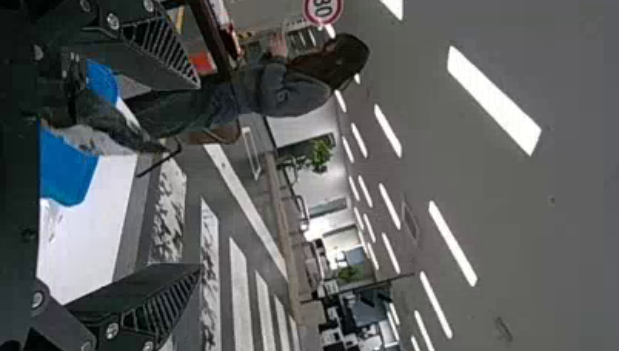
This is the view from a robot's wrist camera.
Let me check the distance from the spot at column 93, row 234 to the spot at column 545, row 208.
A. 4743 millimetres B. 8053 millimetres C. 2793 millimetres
C
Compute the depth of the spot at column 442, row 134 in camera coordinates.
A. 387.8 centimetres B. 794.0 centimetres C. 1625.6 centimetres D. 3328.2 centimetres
A
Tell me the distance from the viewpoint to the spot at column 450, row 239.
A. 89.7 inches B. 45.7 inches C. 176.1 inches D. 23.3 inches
C
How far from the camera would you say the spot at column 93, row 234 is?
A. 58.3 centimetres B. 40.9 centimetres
A
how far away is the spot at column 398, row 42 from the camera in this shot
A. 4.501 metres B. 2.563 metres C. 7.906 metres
A
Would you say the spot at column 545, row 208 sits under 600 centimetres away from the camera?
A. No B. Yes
B
